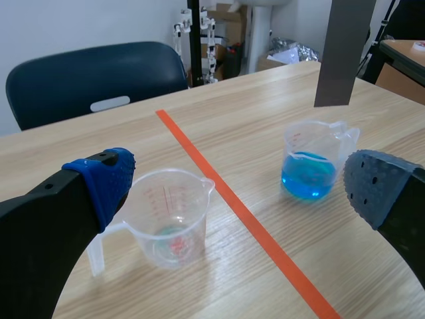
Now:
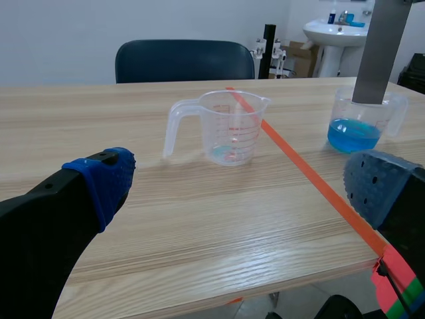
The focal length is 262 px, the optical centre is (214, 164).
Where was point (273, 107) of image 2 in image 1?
[215, 137]
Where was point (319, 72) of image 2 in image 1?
[251, 35]
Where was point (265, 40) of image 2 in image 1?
[190, 10]
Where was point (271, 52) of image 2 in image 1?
[199, 23]
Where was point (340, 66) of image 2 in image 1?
[271, 26]
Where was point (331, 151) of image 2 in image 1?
[289, 199]
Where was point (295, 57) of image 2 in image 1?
[224, 22]
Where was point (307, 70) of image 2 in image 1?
[239, 35]
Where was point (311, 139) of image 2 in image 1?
[264, 185]
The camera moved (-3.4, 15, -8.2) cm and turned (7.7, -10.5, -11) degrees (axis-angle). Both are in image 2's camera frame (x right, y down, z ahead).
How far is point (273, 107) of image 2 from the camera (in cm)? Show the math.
Same point in image 1: (215, 137)
Lens distortion: small
Without the rotation = (215, 137) rotated by (-7.7, 10.5, 11) degrees = (265, 177)
Disparity in y = 177 - 107 = 70 px
Pixels from centre = 177 - 164 = 13 px
Depth = (focal length * move down - pixels from centre * move ahead) / disparity = (262 * 15 - 13 * (-8.2)) / 70 = (3930 - (-106.6)) / 70 = 4036.6 / 70 = 57.7 cm
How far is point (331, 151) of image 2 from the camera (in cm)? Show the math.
Same point in image 1: (289, 199)
Lens distortion: small
Without the rotation = (289, 199) rotated by (-7.7, 10.5, 11) degrees = (335, 260)
Disparity in y = 260 - 151 = 109 px
Pixels from centre = 260 - 164 = 96 px
Depth = (focal length * move down - pixels from centre * move ahead) / disparity = (262 * 15 - 96 * (-8.2)) / 109 = (3930 - (-787.2)) / 109 = 4717.2 / 109 = 43.3 cm
